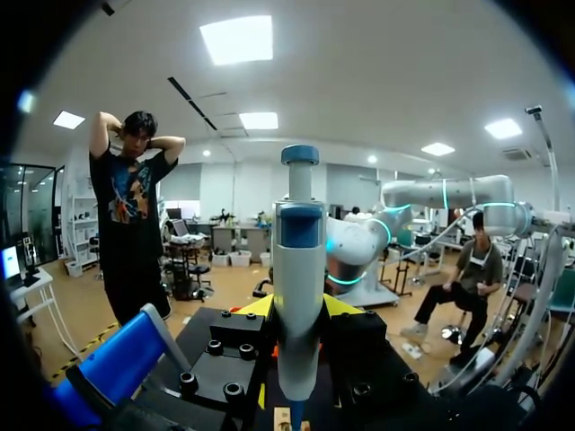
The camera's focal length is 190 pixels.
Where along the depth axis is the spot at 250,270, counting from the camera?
11.2 ft

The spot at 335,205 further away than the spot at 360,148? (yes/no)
yes

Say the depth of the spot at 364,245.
1.1 ft

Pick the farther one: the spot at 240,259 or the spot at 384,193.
the spot at 240,259

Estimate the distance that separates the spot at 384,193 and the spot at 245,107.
8.3 ft

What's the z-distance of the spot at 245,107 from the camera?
7.6 ft

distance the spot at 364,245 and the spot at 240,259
11.5 ft

